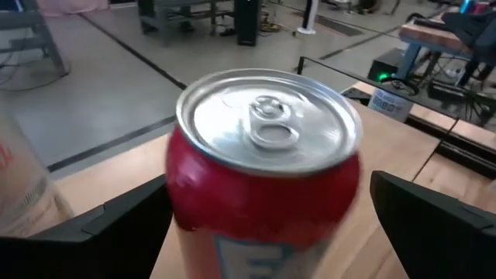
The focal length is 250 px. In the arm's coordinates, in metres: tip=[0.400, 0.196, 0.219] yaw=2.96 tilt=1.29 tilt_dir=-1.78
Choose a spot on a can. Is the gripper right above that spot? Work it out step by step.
Can: pixel (266, 155)
Spot straight below the gripper: (272, 185)
Offset right in the image ≈ -0.008 m
Offset up in the image ≈ -0.027 m (measured in the arm's xy plane; from this camera angle, the point appears above the landing spot)
Image right, in the arm's axes = (cos(yaw), sin(yaw)) = (cos(2.96), sin(2.96)) = (-0.984, 0.181)
Image up, in the arm's axes = (-sin(yaw), cos(yaw)) = (-0.181, -0.984)
Move = offset right * image right + offset up * image up = -0.008 * (-0.984, 0.181) + (-0.027) * (-0.181, -0.984) = (0.013, 0.025) m
New position = tip + move = (0.400, 0.196) + (0.013, 0.025) = (0.413, 0.221) m
Length of the move = sqrt(0.013^2 + 0.025^2) = 0.028 m
Lined up (within 0.02 m)? 0.028 >= 0.02, so no
